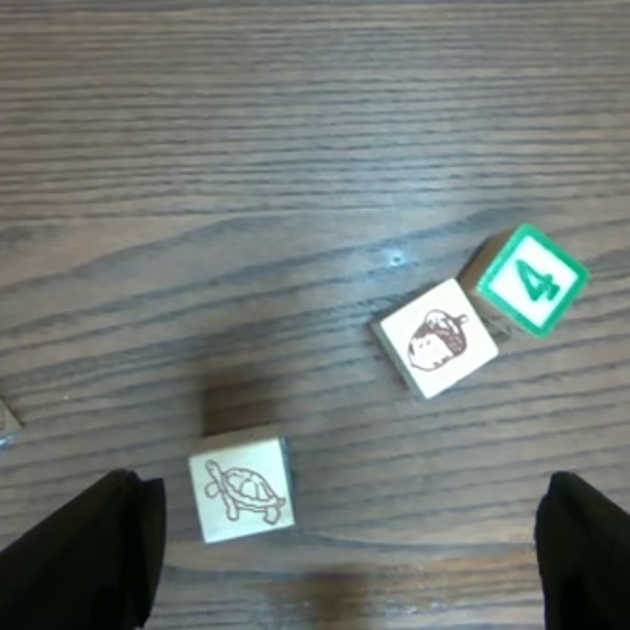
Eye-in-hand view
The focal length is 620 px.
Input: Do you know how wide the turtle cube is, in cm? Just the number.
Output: 3.1
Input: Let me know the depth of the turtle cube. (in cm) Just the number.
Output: 20.0
